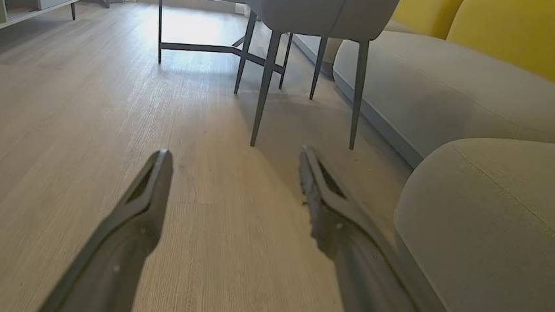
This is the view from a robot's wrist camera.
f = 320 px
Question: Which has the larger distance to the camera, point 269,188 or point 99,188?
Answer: Point 269,188.

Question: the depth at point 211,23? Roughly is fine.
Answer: 2748 millimeters.

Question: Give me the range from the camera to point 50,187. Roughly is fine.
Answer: 822 millimeters.

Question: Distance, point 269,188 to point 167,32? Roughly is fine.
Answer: 1835 millimeters.

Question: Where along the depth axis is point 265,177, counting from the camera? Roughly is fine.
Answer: 1024 millimeters.

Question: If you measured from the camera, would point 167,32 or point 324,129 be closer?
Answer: Point 324,129.

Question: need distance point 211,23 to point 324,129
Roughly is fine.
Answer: 1927 millimeters.

